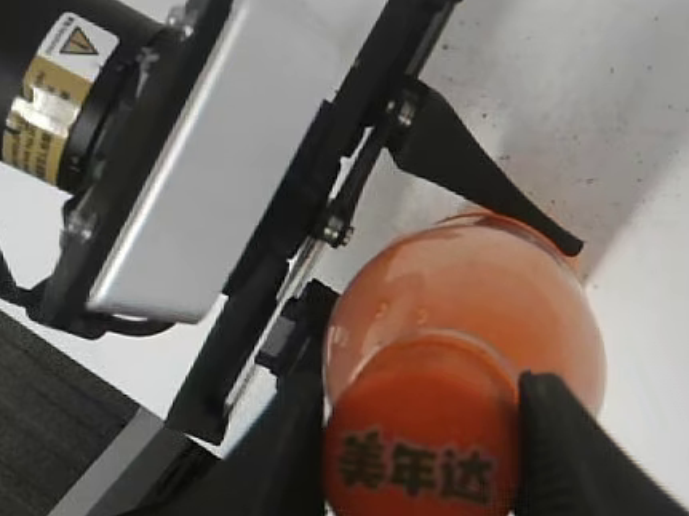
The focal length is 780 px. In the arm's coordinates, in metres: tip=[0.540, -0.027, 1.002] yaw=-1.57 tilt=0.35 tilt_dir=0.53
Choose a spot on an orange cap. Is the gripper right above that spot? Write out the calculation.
Orange cap: pixel (424, 467)
Where the gripper would land: (424, 437)
Offset right in the image ≈ 0.002 m
Offset up in the image ≈ 0.000 m
Image right, in the arm's axes = (cos(yaw), sin(yaw)) = (cos(-1.57), sin(-1.57)) = (0.001, -1.000)
Image up, in the arm's axes = (-sin(yaw), cos(yaw)) = (1.000, 0.001)
Move = offset right * image right + offset up * image up = 0.002 * (0.001, -1.000) + 0.000 * (1.000, 0.001) = (0.000, -0.002) m
New position = tip + move = (0.540, -0.027) + (0.000, -0.002) = (0.540, -0.029) m
Length of the move = sqrt(0.000^2 + (-0.002)^2) = 0.002 m
Lined up (within 0.02 m)? 0.002 < 0.02, so yes
